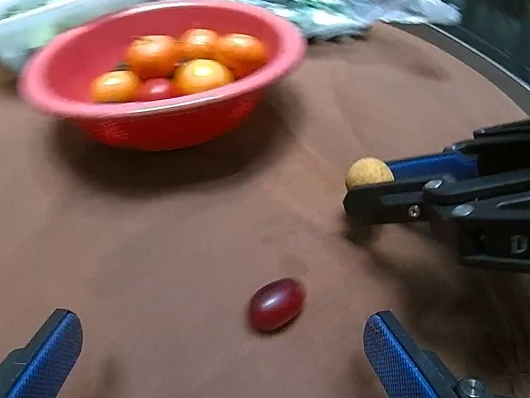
**I'm about to grab the red grape. How wide is it?**
Something like 2.9 cm.

**The longan at [368, 173] from the red grape at [276, 306], distance?**
It's about 8.6 cm.

